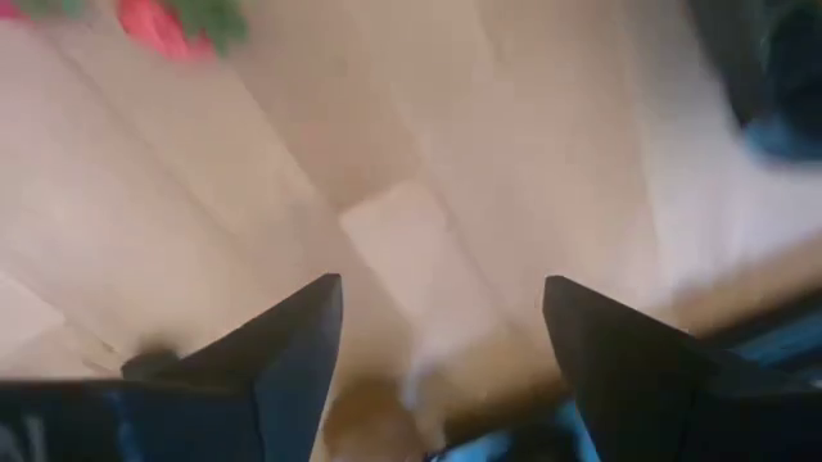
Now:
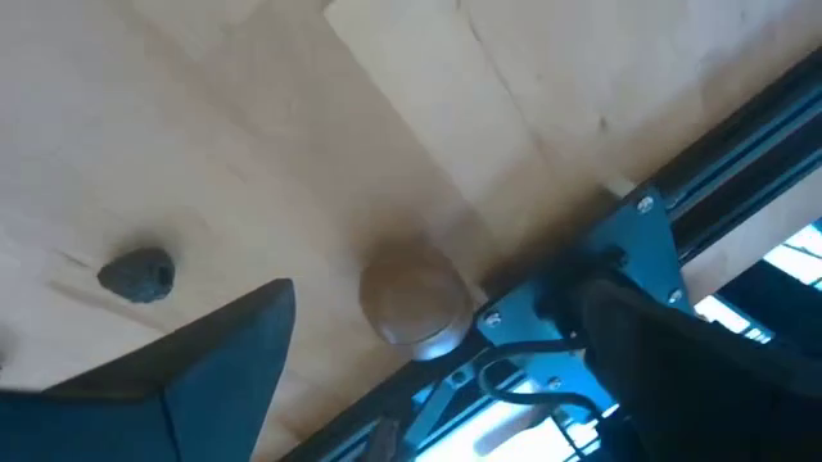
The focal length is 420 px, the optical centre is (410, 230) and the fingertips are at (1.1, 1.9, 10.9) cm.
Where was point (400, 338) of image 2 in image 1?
out of view
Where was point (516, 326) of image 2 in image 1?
out of view
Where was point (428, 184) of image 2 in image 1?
[403, 339]
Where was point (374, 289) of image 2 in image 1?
[338, 425]
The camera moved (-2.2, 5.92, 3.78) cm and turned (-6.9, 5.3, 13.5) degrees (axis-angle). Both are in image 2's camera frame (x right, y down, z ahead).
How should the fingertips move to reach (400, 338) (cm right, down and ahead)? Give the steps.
Match in image 1: out of view, so can't triangulate
Estimated depth ≈ 19.6 cm
Right of the camera = (x − centre x) × depth / focal length = (400 − 410) × 19.6 / 420 = -0.5 cm
Down from the camera = (y − centre y) × depth / focal length = (338 − 230) × 19.6 / 420 = 5.0 cm
Offset = (right, down, depth) − fingertips = (-0.5, 5.0, 19.6) − (1.1, 1.9, 10.9) = (-1.6, 3.1, 8.7) cm
Between the fingers? no
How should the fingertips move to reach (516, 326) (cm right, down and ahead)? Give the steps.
Match in image 1: out of view, so can't triangulate
Estimated depth ≈ 23.7 cm
Right of the camera = (x − centre x) × depth / focal length = (516 − 410) × 23.7 / 420 = 6.0 cm
Down from the camera = (y − centre y) × depth / focal length = (326 − 230) × 23.7 / 420 = 5.4 cm
Offset = (right, down, depth) − fingertips = (6.0, 5.4, 23.7) − (1.1, 1.9, 10.9) = (4.9, 3.5, 12.8) cm
Between the fingers? no
